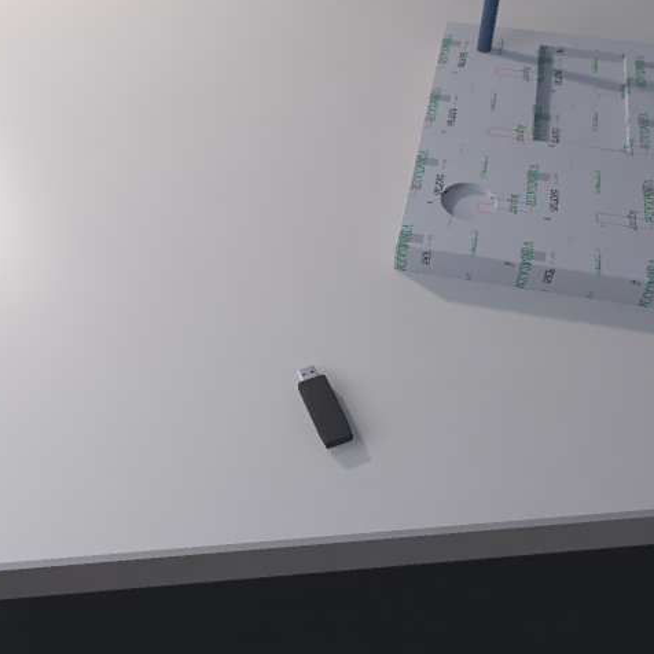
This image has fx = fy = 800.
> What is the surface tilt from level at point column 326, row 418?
0°
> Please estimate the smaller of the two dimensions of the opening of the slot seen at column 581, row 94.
5cm
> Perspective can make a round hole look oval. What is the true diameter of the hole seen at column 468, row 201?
3cm
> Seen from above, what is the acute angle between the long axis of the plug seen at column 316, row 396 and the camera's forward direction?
21°
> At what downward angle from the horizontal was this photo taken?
51°
